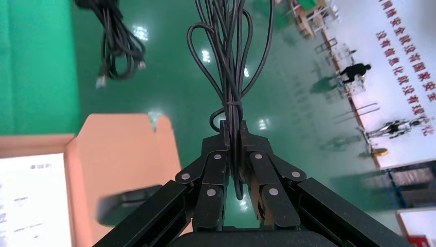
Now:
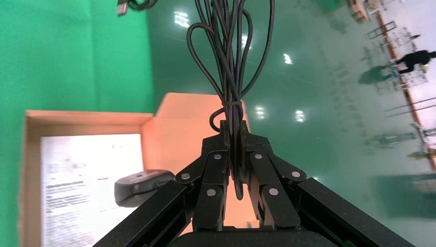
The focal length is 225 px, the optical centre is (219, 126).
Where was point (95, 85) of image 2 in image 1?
[14, 109]
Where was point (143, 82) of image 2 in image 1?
[69, 105]
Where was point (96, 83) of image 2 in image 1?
[16, 107]
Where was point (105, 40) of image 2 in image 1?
[26, 67]
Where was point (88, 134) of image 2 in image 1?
[4, 157]
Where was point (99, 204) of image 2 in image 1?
[14, 224]
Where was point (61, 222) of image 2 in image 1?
out of view
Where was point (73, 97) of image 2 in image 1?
out of view
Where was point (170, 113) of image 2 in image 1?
[92, 133]
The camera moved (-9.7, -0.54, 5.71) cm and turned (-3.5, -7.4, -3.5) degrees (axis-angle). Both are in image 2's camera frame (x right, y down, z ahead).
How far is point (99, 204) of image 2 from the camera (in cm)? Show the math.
In image 1: (14, 224)
Lens distortion: small
Corrected for the turn = (14, 224) rotated by (3.5, 7.4, 3.5) degrees = (61, 189)
Parallax in x = 61 - 99 = -38 px
Pixels from centre = 61 - 219 = -158 px
Depth = (focal length · move right - pixels from centre · move ahead) / parallax = (225 · (-9.7) - (-158) · 5.71) / (-38) = (-2182.5 - (-902.18)) / (-38) = -1280.32 / (-38) = 33.7 cm
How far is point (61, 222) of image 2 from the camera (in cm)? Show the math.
In image 1: out of view, so can't triangulate
Depth ≈ 29.8 cm
